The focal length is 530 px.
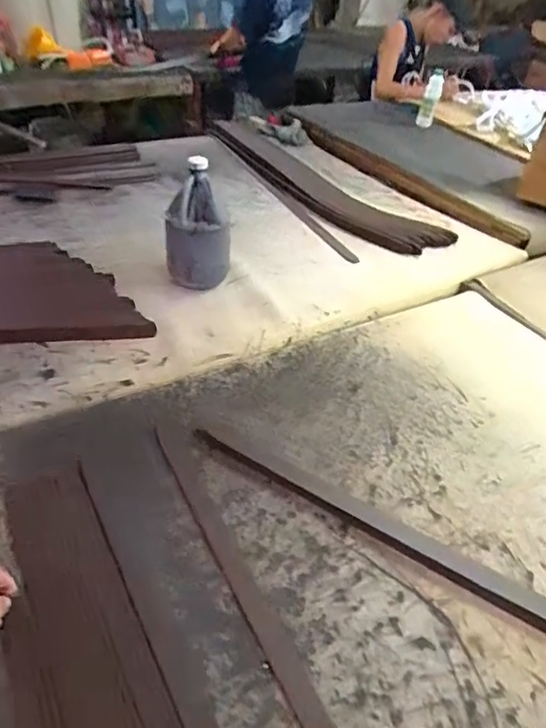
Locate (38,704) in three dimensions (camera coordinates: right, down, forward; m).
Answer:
(-0.257, 0.374, 0.585)

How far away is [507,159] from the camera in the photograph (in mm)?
2078

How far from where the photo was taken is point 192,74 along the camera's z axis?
2536 mm

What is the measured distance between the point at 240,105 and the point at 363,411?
195.3 centimetres

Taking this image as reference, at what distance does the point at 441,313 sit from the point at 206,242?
0.572 meters

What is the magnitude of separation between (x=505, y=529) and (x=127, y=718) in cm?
57.9

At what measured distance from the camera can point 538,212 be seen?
4.966 ft

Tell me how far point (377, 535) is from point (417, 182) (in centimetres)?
126.2

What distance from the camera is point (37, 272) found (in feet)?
3.689

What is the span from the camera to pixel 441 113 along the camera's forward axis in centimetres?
229.2

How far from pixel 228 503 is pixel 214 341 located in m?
0.385

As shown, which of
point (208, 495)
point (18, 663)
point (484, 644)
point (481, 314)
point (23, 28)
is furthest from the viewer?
point (23, 28)

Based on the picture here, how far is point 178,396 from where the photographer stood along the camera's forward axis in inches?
36.70

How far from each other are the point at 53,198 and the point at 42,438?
947 mm

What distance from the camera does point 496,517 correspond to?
82.7cm

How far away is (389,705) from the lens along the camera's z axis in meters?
0.613

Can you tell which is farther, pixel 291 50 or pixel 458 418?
pixel 291 50

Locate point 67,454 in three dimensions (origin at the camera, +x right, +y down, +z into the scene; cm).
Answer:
(-31.3, 13.8, 80.8)

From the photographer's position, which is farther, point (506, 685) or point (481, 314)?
point (481, 314)

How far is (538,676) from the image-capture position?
65.0cm

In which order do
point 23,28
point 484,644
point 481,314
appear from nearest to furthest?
point 484,644 → point 481,314 → point 23,28

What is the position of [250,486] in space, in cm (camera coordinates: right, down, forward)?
(-3.3, 18.6, 80.6)

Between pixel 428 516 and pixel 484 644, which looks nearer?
pixel 484 644
